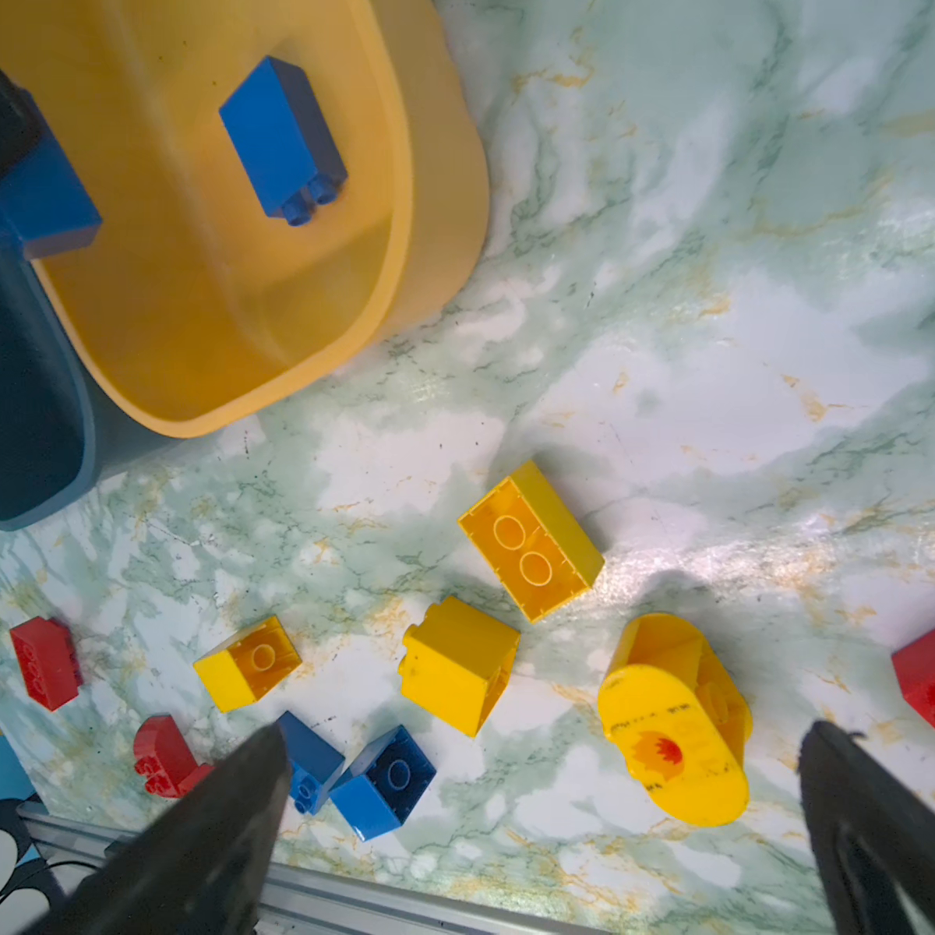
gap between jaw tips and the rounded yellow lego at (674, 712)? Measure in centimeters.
10.0 cm
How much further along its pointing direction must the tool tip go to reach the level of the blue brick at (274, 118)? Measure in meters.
0.151 m
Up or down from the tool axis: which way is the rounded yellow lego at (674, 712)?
down
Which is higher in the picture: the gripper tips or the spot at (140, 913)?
the gripper tips
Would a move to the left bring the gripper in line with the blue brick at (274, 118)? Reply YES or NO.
YES
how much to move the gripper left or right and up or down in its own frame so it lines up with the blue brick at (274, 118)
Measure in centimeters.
8.9 cm to the left, then 10.4 cm up
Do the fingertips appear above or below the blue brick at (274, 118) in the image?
below
